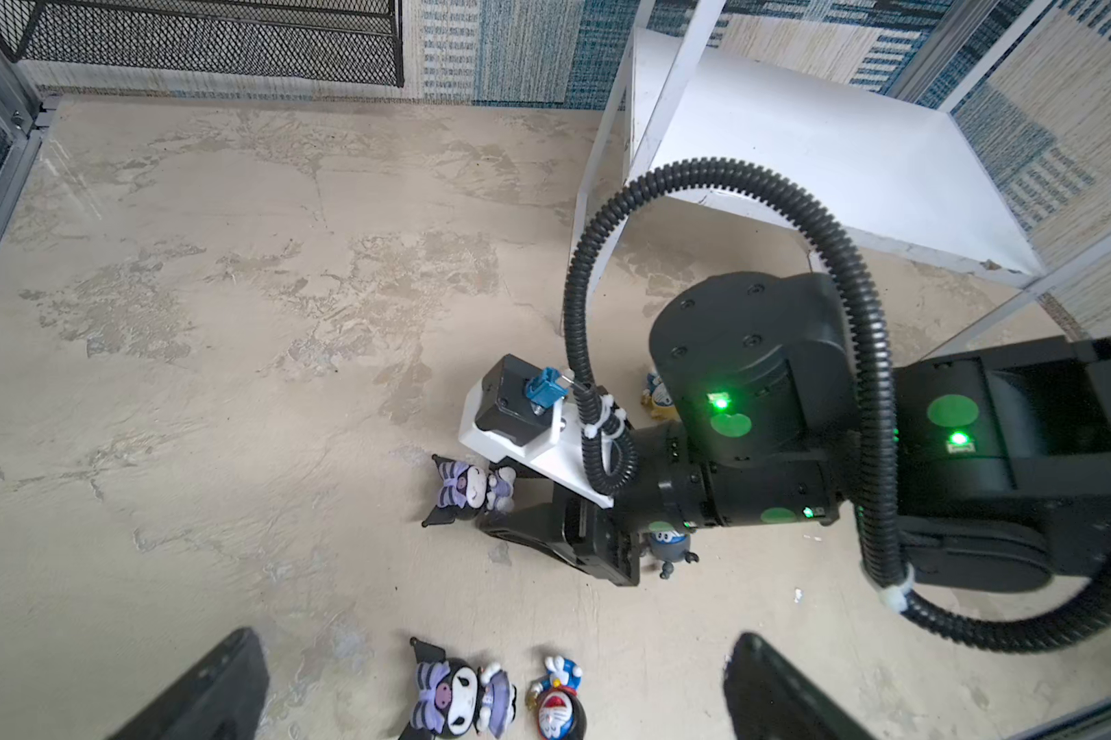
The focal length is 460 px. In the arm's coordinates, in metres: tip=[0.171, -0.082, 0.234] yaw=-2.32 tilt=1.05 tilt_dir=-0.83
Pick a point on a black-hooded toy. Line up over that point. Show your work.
Black-hooded toy: at (465, 697)
Where the gripper would land: (450, 699)
Error right in the picture ~ 0.008 m
Error up in the picture ~ 0.000 m
Picture right, in the arm's axes = (cos(yaw), sin(yaw)) = (cos(-2.32), sin(-2.32)) = (-0.681, -0.732)
Picture up, in the arm's axes = (-sin(yaw), cos(yaw)) = (0.732, -0.681)
Move = error right * picture right + error up * picture up = 0.008 * (-0.681, -0.732) + 0.000 * (0.732, -0.681) = (-0.005, -0.006) m
Target = tip + move = (0.171, -0.082) + (-0.005, -0.006) = (0.166, -0.088) m
Length of the move = sqrt((-0.005)**2 + (-0.006)**2) = 0.008 m
Lined up already (within 0.02 m)? 0.008 < 0.02, so yes
